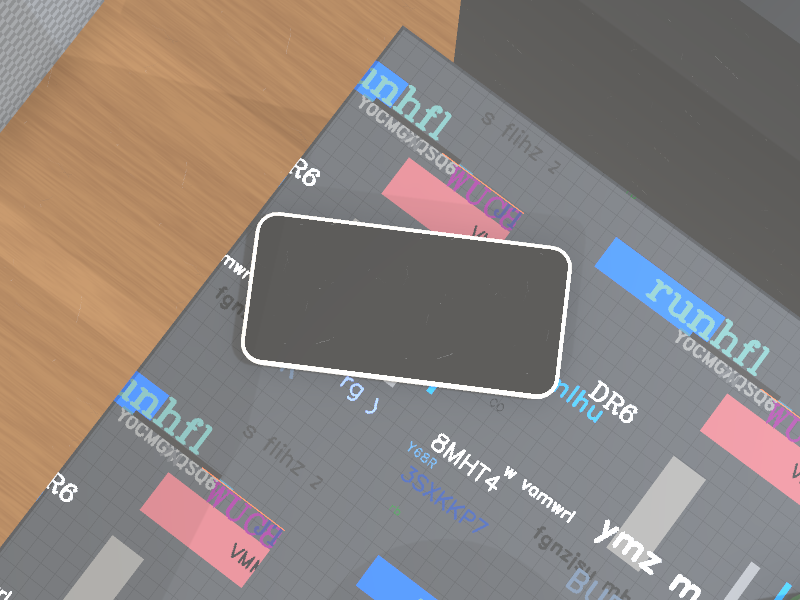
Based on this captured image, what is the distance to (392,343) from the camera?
2.993ft

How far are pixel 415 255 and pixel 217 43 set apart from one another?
0.816 m

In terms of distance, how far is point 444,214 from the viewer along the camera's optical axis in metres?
0.928

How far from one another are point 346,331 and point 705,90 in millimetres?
229

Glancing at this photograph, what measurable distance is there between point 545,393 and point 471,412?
1.50 inches

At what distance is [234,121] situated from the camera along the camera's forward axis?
5.505 ft

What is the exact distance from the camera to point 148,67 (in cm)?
168.4

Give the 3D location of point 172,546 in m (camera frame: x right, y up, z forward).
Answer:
(-0.112, -0.121, 0.909)

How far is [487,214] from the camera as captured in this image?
3.044 ft

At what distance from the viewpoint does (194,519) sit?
91.1 cm

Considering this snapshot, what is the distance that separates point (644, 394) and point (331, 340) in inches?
6.21

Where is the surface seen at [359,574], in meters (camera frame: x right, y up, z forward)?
(-0.020, -0.135, 0.908)

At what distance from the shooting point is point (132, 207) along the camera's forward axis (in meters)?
1.669

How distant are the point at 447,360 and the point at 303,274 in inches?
3.27

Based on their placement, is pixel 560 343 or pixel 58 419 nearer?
pixel 560 343

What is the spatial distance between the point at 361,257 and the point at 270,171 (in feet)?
2.518

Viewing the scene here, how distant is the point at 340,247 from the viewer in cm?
91.8

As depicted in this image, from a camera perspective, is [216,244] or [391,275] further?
[216,244]

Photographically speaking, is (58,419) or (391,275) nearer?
(391,275)

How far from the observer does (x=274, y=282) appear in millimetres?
916

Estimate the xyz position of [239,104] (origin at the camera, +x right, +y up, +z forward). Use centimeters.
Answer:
(-14.6, 17.8, 168.0)
